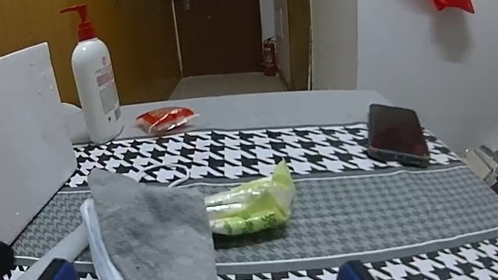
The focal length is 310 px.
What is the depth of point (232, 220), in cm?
22.4
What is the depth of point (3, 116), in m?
0.240
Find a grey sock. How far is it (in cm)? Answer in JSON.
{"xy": [160, 243], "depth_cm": 20.5}
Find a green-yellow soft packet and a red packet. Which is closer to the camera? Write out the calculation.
Green-yellow soft packet: at (252, 207), depth ≈ 22.6 cm
Red packet: at (167, 119), depth ≈ 42.0 cm
Depths: 22.6 < 42.0
Answer: green-yellow soft packet
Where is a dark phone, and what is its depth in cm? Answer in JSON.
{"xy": [397, 133], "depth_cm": 33.5}
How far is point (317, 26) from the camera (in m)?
1.674
